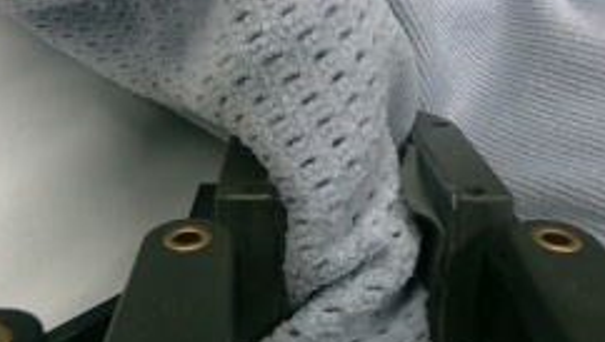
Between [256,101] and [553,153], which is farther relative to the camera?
[553,153]

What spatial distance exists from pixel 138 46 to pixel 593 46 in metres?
0.100

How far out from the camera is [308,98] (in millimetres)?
85

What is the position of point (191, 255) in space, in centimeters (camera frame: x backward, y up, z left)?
(-7.1, -1.1, 1.5)

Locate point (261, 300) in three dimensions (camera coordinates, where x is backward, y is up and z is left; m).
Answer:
(-0.085, -0.020, 0.006)

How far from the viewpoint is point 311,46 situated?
0.277ft

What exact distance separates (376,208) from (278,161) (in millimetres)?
18

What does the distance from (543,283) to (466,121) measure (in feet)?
0.260

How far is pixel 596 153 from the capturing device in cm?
11.8

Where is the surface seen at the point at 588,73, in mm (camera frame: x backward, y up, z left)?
(-123, 22, -65)

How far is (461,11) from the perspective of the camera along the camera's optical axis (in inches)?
5.46

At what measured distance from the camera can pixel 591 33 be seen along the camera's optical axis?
127 millimetres

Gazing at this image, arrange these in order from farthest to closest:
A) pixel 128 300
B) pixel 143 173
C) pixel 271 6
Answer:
pixel 143 173 → pixel 271 6 → pixel 128 300

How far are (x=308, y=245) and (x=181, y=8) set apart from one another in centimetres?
4.6

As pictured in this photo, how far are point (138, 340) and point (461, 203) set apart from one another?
48mm

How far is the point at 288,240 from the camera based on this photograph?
0.085m

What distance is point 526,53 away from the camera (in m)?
0.134

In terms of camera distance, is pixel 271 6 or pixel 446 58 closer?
pixel 271 6

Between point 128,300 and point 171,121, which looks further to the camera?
point 171,121

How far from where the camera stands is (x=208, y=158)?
0.157m

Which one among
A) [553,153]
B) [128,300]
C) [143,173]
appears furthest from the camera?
[143,173]

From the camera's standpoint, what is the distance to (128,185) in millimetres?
147

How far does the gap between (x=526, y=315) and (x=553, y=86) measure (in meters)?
0.078
